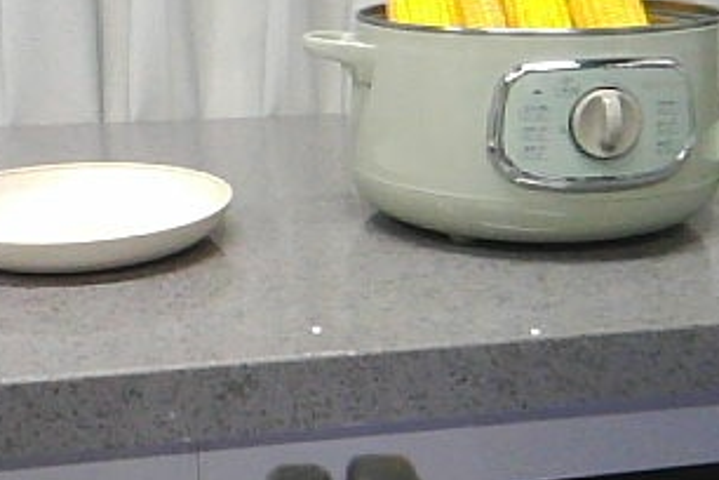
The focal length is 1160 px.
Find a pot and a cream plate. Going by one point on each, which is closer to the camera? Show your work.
Pot: at (487, 132), depth ≈ 66.3 cm
Cream plate: at (59, 215), depth ≈ 76.7 cm
Compare the depths: 66.3 < 76.7
Closer to the camera: pot
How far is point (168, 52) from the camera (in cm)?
111.9
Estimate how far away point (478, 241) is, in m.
0.725
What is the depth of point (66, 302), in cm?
62.3
